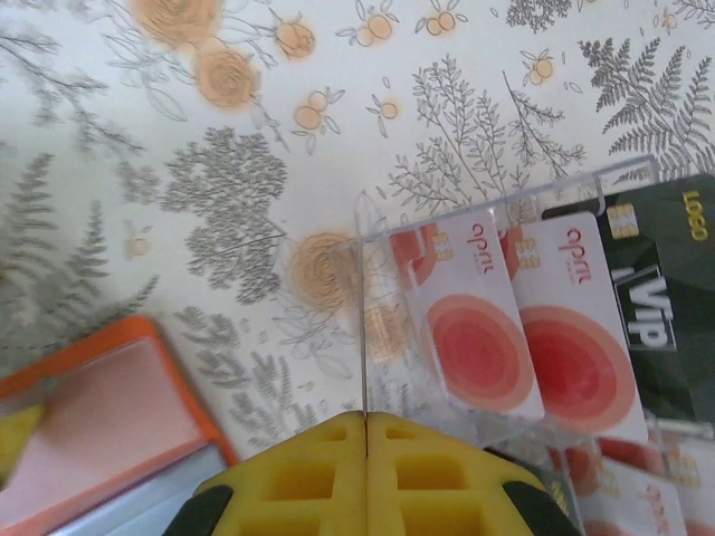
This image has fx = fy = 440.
I'm checking: the spot at pixel (122, 292) further than 3 inches from the camera?

yes

Would you say the spot at pixel (260, 213) lies more than 11 inches from where the camera is?

no

Where along the depth axis is the spot at pixel (619, 136), counting from the camera? (in inches) A rough figure will do. Write numbers in words.

ten inches

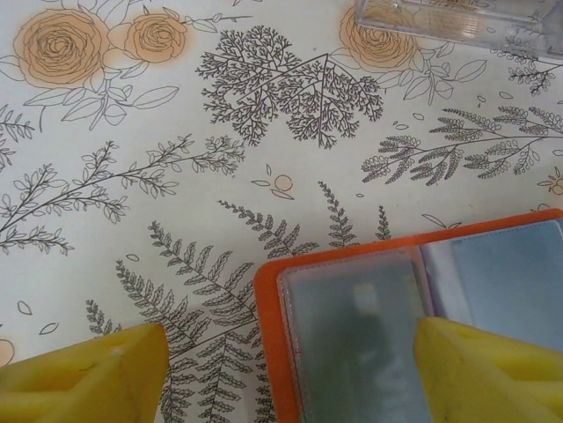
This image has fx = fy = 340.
I'm checking: the spot at pixel (361, 133) further than 8 inches from the camera?

no

Would you say the spot at pixel (179, 172) lies more than 12 inches from where the camera is?

no

Where along the depth axis is the spot at pixel (545, 124), counting from the camera? (in inches) A rough figure will do. Write numbers in words.

seven inches

